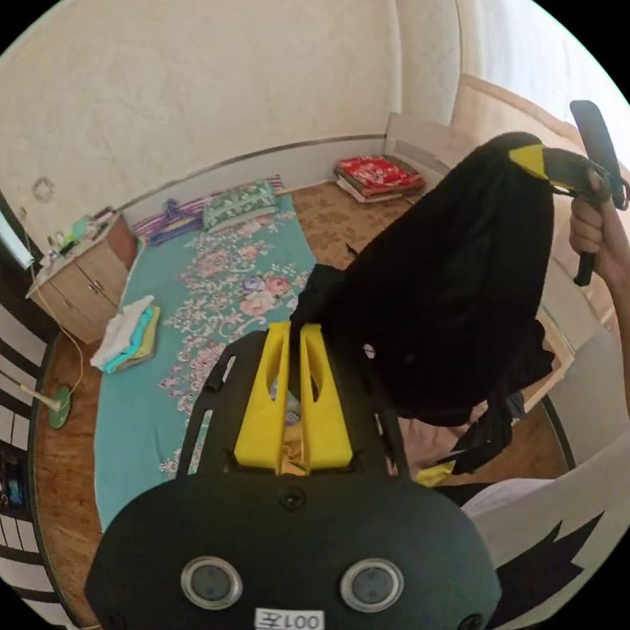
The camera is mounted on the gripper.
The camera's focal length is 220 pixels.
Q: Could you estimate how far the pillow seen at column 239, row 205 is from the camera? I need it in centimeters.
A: 183.6
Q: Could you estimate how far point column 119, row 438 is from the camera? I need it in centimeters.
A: 81.6
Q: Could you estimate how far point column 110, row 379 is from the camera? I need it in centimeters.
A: 103.6
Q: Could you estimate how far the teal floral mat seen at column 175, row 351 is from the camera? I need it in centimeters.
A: 115.6
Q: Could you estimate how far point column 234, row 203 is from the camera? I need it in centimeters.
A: 183.3
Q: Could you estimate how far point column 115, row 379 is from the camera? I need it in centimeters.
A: 104.0
